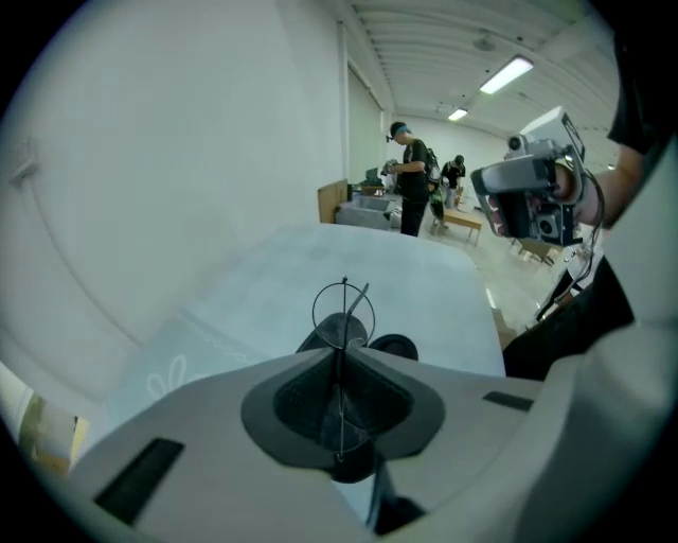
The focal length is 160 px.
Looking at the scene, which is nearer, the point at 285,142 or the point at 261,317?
the point at 261,317

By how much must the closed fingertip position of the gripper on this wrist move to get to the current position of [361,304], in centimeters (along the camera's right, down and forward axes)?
(3.1, 0.5, 15.8)

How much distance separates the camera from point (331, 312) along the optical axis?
25.8cm

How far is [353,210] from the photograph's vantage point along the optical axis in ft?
4.448

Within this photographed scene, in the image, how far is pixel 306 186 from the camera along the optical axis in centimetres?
100.2

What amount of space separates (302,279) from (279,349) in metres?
0.147

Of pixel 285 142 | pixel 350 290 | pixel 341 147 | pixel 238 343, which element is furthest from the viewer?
pixel 341 147

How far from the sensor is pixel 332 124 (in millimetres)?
1067

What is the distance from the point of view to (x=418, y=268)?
0.340 metres

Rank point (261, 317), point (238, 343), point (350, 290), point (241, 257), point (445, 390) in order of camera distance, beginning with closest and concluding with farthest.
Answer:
1. point (445, 390)
2. point (238, 343)
3. point (261, 317)
4. point (350, 290)
5. point (241, 257)

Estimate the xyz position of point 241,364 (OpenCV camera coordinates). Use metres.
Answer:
(-0.138, 0.132, 0.186)

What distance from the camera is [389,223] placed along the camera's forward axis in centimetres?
130.5

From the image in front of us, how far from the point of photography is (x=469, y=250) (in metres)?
2.284

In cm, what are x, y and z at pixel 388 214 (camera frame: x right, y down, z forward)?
(41.1, -47.0, 126.8)

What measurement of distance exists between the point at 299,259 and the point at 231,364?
25.7cm

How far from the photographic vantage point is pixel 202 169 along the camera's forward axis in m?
0.392

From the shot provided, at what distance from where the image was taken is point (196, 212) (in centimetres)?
42.4

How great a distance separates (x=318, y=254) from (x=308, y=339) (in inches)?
9.84

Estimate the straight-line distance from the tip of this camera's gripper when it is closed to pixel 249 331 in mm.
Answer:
196

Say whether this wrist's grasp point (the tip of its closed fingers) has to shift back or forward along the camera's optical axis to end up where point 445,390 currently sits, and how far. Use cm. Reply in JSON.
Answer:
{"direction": "back", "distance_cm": 6.3}

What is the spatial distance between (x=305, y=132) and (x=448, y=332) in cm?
120.9

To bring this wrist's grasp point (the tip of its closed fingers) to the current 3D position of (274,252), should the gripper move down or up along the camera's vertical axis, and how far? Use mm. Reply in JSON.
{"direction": "up", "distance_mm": 100}

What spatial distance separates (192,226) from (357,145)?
2.289m

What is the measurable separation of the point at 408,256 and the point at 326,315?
0.254 metres

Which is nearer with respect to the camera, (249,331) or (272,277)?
(249,331)

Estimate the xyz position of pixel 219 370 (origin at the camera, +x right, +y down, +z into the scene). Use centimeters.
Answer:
(-17.0, 14.2, 17.4)

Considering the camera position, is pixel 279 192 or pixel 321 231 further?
pixel 279 192
